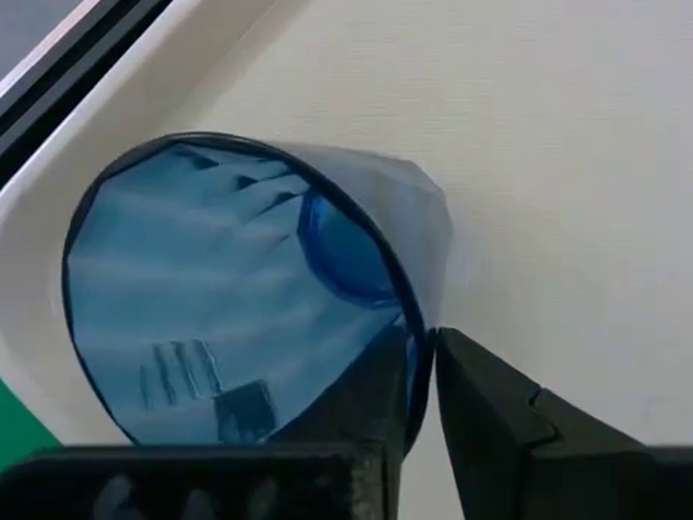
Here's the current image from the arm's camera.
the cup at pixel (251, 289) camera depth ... 13.6 cm
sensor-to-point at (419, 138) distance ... 21.8 cm
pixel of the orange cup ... Not visible
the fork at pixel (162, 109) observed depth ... Not visible
